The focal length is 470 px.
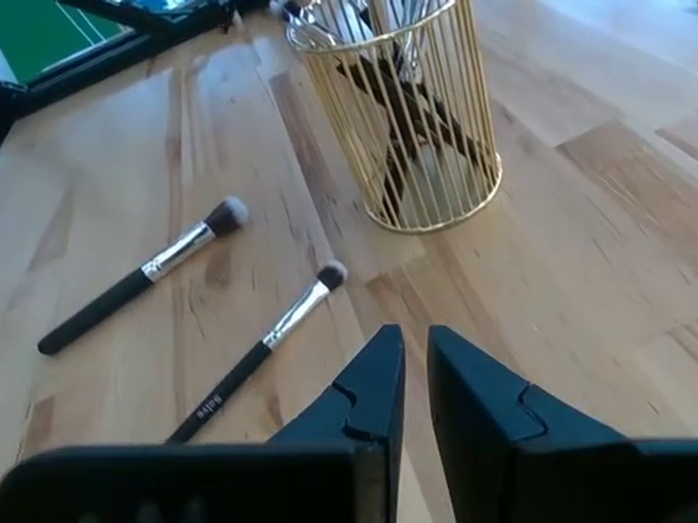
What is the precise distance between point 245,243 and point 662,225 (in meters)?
0.220

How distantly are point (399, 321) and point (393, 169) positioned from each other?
73mm

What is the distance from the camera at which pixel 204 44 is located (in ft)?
1.927

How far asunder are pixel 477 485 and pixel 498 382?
16 millimetres

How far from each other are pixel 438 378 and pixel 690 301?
0.138m

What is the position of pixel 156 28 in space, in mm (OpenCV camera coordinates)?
(-243, -295, 610)

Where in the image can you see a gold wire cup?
[403,124]

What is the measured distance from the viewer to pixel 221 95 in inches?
18.05

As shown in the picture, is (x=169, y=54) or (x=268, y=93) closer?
(x=268, y=93)

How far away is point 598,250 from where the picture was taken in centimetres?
20.0

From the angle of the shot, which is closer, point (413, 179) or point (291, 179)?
point (413, 179)

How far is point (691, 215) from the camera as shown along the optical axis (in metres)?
0.195

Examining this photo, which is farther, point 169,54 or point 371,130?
point 169,54

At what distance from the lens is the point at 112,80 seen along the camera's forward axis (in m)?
0.610

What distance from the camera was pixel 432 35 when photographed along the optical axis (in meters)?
0.182

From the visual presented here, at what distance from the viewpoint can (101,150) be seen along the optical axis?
470mm

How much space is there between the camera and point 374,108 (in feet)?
0.666

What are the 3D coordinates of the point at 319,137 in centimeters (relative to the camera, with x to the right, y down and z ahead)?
(-2.1, -9.0, 34.5)
